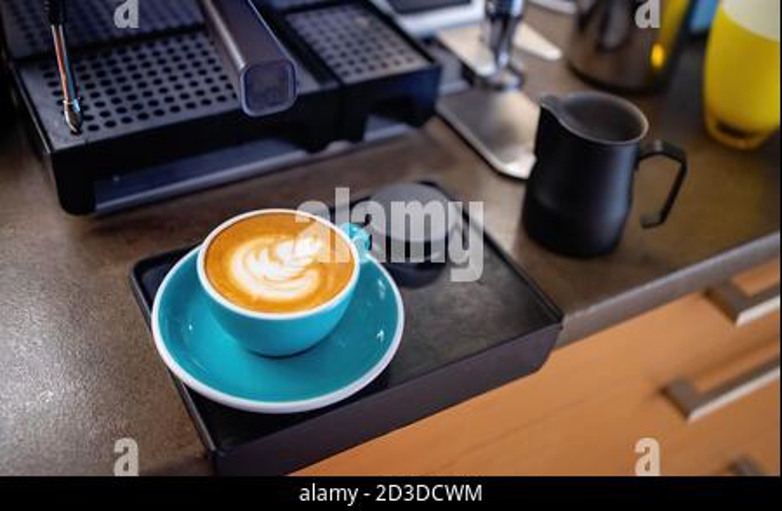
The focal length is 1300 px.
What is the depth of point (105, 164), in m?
0.818
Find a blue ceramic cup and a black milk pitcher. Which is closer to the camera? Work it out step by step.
Blue ceramic cup: at (284, 324), depth ≈ 72.2 cm
Black milk pitcher: at (589, 172), depth ≈ 81.2 cm
Compare the depths: 72.2 < 81.2
Closer to the camera: blue ceramic cup
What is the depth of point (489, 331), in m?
0.802
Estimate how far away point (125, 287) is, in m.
0.804
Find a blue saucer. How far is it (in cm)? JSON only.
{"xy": [277, 374], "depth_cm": 74.6}
